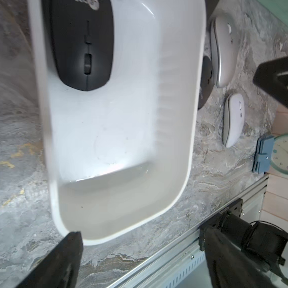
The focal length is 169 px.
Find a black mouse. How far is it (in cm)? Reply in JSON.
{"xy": [81, 38], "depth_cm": 14.4}
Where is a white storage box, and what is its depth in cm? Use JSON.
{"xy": [173, 104], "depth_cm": 22.2}
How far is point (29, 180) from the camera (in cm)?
17.1
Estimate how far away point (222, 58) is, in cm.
28.2
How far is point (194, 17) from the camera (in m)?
0.18
